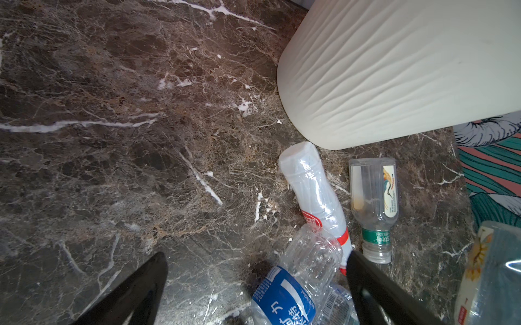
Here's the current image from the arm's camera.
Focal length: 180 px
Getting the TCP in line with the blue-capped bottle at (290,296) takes 1.5 in to the right and 4.9 in down.
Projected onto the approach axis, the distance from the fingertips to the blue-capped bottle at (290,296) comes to 2.0 in.
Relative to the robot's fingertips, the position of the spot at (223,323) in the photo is lower.
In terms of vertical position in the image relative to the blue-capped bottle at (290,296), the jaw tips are further up.
